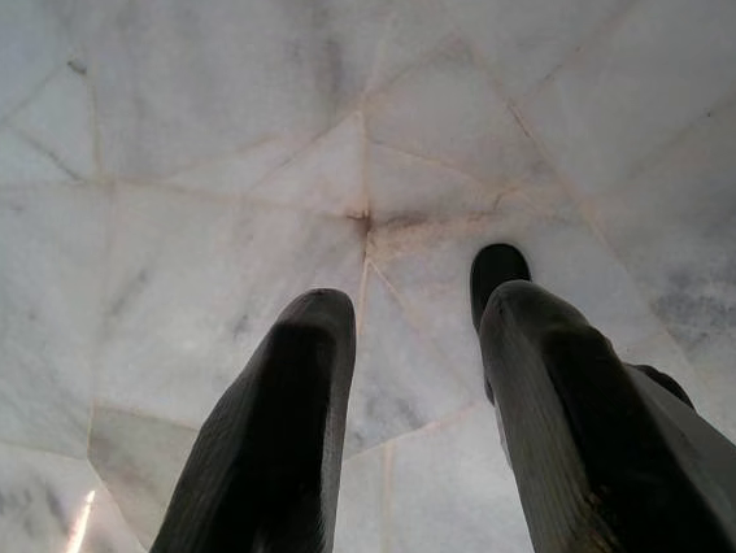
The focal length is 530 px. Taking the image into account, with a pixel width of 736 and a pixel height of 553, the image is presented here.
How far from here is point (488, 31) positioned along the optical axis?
0.63 m

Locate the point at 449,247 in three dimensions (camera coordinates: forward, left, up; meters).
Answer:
(0.653, -0.103, 0.036)

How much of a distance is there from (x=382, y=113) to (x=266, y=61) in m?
0.17

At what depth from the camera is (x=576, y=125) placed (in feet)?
2.01

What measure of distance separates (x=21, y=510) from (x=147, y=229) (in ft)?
1.67

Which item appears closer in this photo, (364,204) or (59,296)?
(364,204)

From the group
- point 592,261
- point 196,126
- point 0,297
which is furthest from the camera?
point 0,297

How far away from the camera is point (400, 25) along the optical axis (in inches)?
25.54

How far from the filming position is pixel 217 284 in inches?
28.77

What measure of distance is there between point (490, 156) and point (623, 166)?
0.15m

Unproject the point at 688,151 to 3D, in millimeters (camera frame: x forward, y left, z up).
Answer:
(589, -368, 144)

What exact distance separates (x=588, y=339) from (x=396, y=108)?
625mm

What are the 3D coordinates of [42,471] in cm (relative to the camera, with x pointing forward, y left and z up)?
(83.8, 50.9, -30.6)

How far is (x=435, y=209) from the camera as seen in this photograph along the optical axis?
2.145 ft

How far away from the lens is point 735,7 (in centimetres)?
57.0

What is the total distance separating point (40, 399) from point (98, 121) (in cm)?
43.5

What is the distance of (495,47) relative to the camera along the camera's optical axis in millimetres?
626

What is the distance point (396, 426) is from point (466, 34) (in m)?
0.50

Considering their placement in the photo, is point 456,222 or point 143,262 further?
point 143,262

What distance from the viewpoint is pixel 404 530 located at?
69.6 centimetres

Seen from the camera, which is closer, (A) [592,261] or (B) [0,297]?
(A) [592,261]

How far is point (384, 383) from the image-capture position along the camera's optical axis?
0.69m

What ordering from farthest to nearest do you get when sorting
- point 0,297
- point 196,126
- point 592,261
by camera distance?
point 0,297 → point 196,126 → point 592,261
